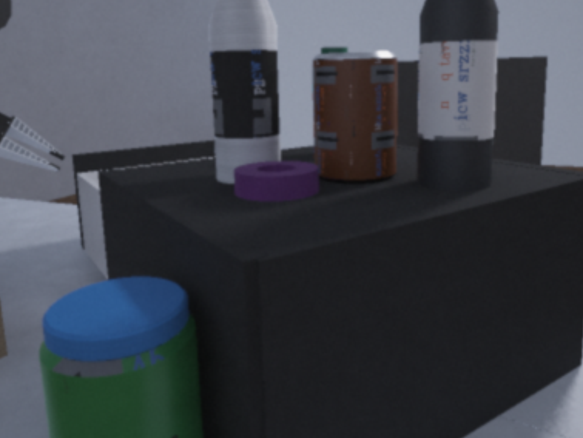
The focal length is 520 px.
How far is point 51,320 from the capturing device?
0.29m

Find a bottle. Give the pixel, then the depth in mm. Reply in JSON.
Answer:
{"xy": [242, 54], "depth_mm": 420}

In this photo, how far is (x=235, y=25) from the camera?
41.4 cm

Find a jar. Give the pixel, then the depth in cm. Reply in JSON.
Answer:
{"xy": [124, 409], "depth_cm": 28.1}

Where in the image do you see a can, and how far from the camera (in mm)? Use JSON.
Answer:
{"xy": [355, 116], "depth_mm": 418}

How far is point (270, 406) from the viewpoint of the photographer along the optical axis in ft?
0.97

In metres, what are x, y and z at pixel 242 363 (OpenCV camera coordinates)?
(-0.026, 0.077, 0.291)

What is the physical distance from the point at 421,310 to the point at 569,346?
0.692ft

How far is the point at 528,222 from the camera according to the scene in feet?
1.31

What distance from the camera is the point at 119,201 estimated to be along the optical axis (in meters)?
0.47

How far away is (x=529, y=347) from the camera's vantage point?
1.432 feet

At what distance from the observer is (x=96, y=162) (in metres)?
0.78

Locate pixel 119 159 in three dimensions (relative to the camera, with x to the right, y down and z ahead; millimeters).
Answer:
(-266, -93, 795)

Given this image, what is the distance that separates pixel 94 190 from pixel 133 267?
0.26m

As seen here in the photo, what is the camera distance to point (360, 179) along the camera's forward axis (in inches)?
17.04
